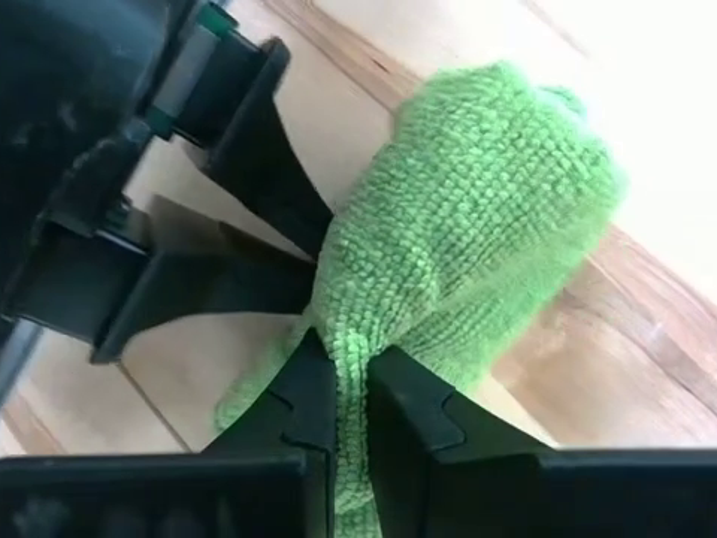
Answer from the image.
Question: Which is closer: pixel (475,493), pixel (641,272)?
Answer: The nearer to the camera, of pixel (475,493) and pixel (641,272), is pixel (475,493).

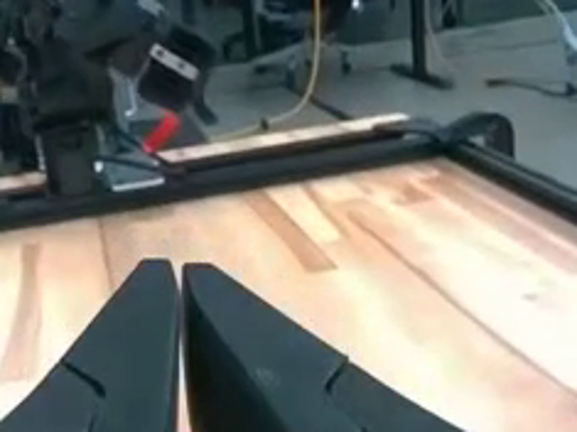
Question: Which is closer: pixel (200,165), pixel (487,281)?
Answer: The nearer to the camera, of pixel (200,165) and pixel (487,281), is pixel (487,281).

